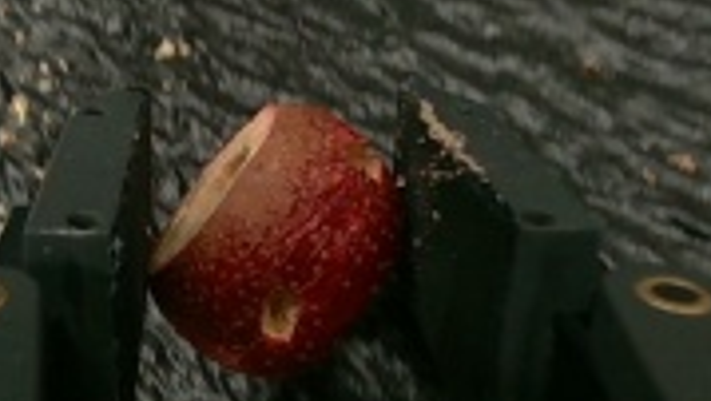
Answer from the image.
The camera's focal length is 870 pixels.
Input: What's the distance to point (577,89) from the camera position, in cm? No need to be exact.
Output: It's about 13 centimeters away.
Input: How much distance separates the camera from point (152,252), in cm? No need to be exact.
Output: Its depth is about 9 centimeters.
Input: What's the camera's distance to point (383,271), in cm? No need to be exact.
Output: About 10 centimeters.
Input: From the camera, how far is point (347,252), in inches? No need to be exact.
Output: About 4 inches from the camera.
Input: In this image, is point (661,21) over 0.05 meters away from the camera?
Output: Yes.
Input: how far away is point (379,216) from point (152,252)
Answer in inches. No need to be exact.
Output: Approximately 1 inch.
